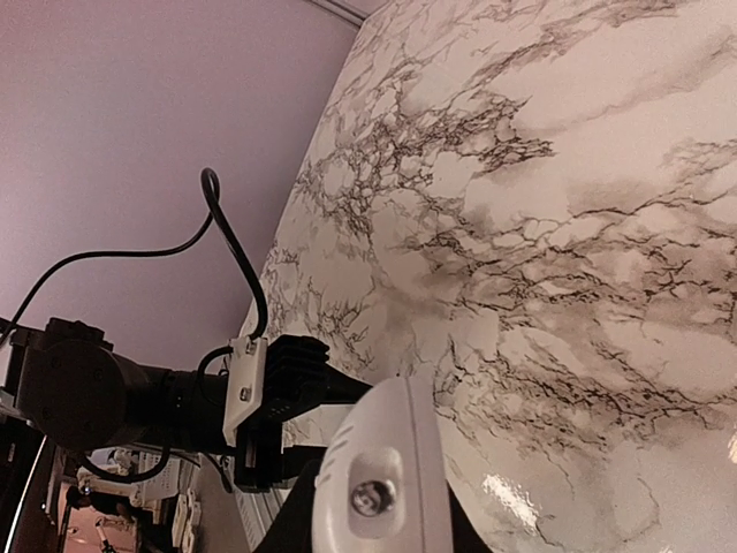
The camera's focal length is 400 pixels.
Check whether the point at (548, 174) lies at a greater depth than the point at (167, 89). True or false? False.
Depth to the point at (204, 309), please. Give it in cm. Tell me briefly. Around 74.4 cm.
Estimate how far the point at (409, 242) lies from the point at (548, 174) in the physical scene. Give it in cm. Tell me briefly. Around 13.6 cm, point to point.
